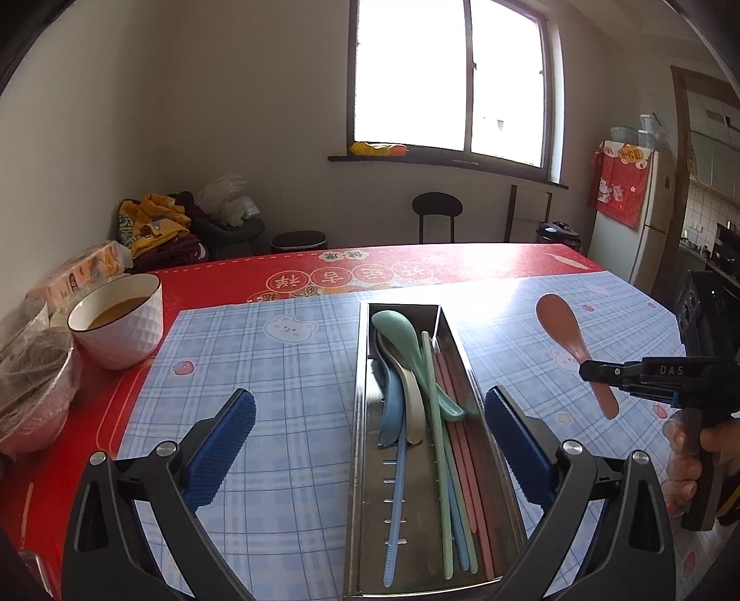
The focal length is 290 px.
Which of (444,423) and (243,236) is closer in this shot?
(444,423)

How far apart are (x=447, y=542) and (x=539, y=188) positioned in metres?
1.875

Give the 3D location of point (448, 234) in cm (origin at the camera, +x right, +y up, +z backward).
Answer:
(41.1, 37.3, -138.2)

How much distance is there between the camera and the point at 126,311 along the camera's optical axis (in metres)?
0.289

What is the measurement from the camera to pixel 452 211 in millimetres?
1263

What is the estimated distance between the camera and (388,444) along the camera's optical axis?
0.657 feet

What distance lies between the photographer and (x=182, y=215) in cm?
73.9

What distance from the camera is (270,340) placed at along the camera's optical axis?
0.317m

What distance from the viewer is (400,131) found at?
4.120 ft

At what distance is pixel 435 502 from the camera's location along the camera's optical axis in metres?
0.157

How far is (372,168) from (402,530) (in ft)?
4.251

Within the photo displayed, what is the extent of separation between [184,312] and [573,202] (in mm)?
2200

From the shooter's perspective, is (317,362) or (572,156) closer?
(317,362)

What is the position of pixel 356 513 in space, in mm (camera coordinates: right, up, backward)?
(-6, -106, -119)

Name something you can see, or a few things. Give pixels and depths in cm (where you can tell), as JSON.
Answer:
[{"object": "steel tray", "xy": [359, 416], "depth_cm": 17.9}, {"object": "green spoon", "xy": [403, 342], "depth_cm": 26.4}, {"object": "blue spoon", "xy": [391, 407], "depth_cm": 21.5}, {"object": "white bowl", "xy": [118, 319]}, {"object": "blue checked mat", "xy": [287, 384], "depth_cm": 25.7}, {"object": "cream spoon", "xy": [412, 398], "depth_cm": 21.9}]

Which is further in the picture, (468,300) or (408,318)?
(468,300)

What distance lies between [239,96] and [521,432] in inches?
53.84

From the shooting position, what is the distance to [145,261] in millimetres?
551
